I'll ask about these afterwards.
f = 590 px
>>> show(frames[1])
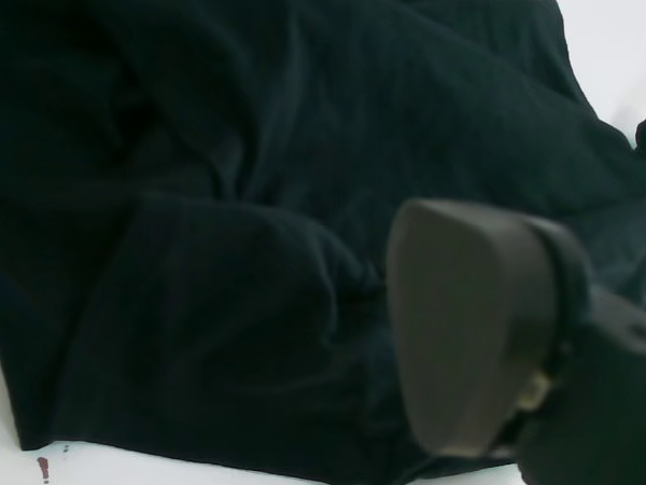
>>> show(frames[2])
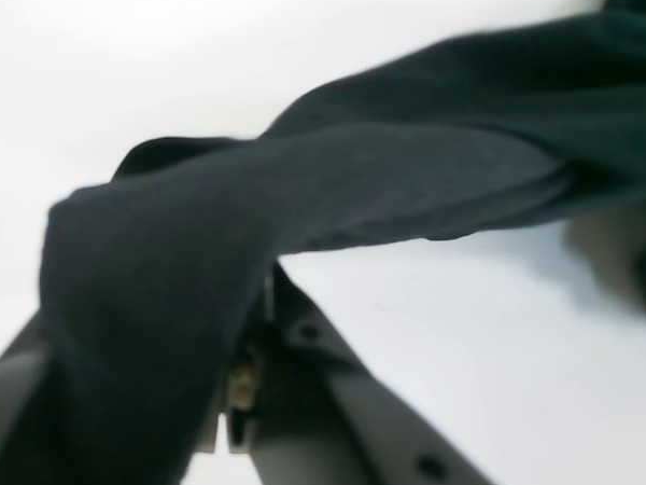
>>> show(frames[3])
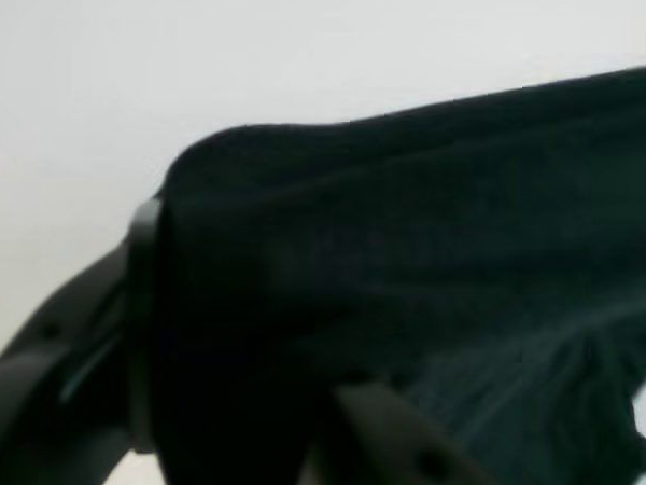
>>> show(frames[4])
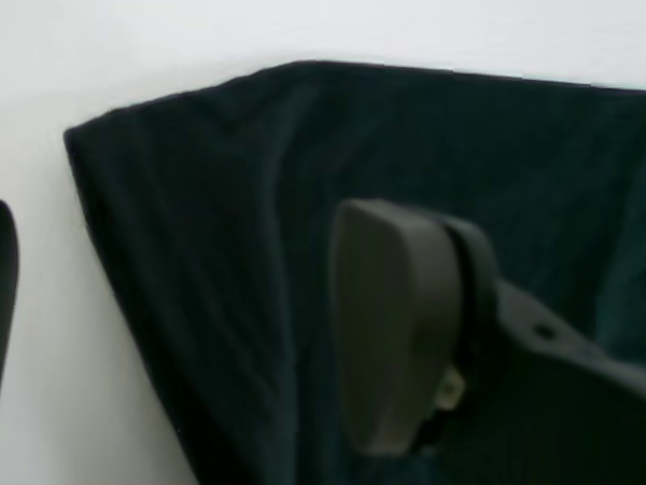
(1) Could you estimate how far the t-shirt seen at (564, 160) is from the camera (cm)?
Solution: Close to 24 centimeters.
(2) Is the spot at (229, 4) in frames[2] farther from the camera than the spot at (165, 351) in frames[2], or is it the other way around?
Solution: The spot at (229, 4) in frames[2] is further away.
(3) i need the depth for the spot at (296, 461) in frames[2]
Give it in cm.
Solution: About 8 centimeters from the camera.
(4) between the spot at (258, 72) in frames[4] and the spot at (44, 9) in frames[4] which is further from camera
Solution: The spot at (258, 72) in frames[4] is the farther one.
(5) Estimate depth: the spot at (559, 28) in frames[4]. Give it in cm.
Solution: 23 centimeters, roughly.
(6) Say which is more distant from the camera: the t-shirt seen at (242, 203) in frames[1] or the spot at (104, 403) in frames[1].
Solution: I think the t-shirt seen at (242, 203) in frames[1].
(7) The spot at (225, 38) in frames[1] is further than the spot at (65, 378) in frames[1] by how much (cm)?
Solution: 7 centimeters farther.
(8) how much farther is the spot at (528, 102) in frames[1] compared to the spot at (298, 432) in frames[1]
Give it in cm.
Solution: Looks like 15 centimeters.
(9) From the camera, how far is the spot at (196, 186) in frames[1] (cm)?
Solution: Estimated at 27 centimeters.
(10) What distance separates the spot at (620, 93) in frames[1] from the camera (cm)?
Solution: That's 52 centimeters.
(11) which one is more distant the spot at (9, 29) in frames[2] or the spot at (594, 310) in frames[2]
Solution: The spot at (594, 310) in frames[2] is farther.
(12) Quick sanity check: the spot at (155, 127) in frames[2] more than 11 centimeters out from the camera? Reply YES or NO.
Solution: YES
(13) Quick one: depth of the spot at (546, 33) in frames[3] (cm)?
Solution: Close to 64 centimeters.
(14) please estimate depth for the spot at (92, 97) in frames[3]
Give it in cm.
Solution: Somewhere near 44 centimeters.
